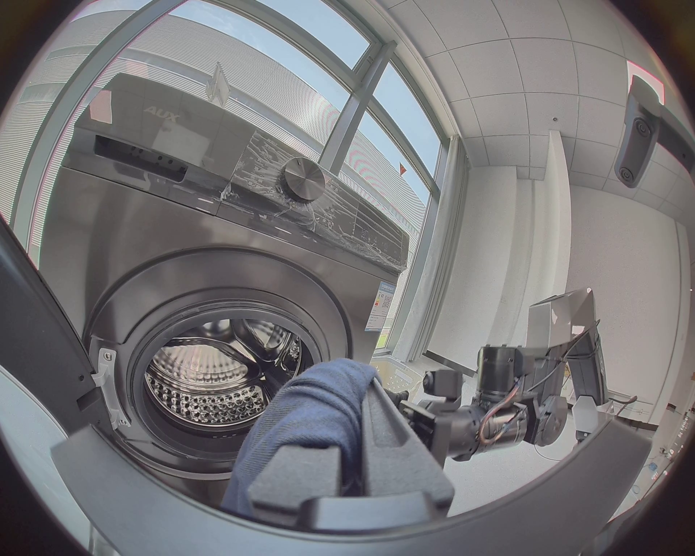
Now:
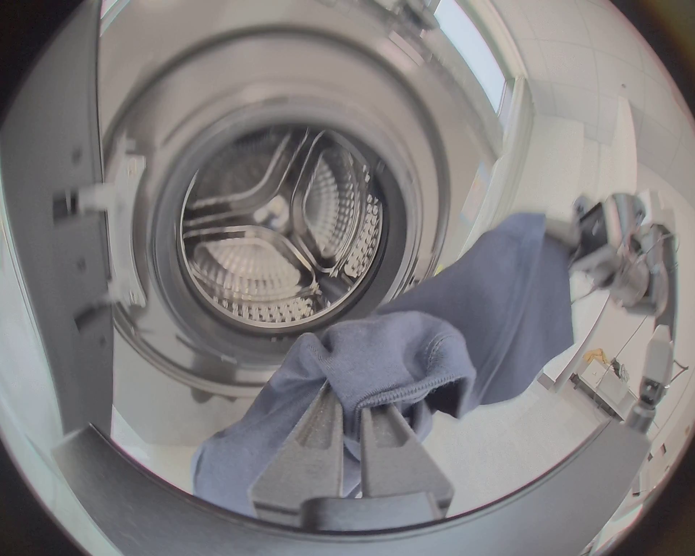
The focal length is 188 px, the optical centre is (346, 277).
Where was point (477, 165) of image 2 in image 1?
[377, 288]
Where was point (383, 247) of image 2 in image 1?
[302, 365]
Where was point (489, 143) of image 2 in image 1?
[388, 265]
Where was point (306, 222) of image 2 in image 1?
[247, 328]
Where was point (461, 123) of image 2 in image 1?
[353, 266]
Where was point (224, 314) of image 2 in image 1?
[188, 422]
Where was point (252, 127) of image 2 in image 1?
[181, 335]
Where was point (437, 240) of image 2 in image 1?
[346, 355]
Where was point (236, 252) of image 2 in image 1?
[189, 356]
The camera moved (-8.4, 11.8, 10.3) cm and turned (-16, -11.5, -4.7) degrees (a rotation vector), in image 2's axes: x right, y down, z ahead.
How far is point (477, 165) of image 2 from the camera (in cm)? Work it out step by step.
In image 1: (377, 288)
Lens distortion: too large to triangulate
Depth by eye ~ 25.1 cm
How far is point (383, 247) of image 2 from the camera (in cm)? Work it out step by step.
In image 1: (302, 365)
Lens distortion: too large to triangulate
Depth by eye ~ 30.1 cm
